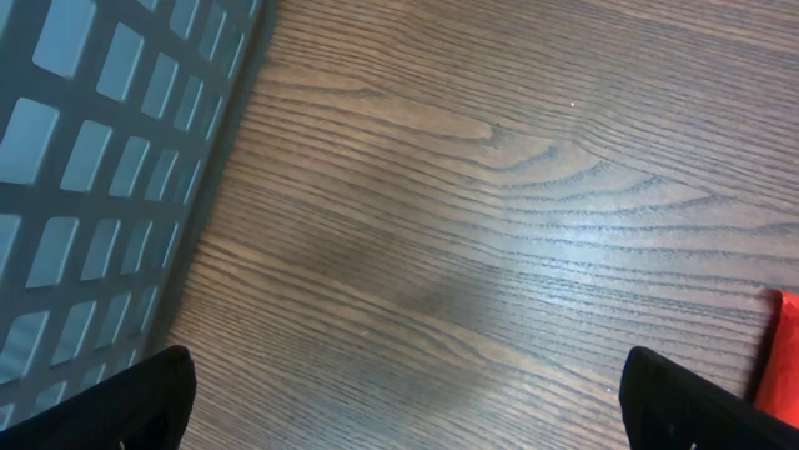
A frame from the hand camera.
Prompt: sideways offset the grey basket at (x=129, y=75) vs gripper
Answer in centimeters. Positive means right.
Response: -10.2

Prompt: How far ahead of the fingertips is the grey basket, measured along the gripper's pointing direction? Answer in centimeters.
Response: 8.9

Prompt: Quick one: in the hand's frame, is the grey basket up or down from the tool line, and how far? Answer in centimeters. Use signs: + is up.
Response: +5.7

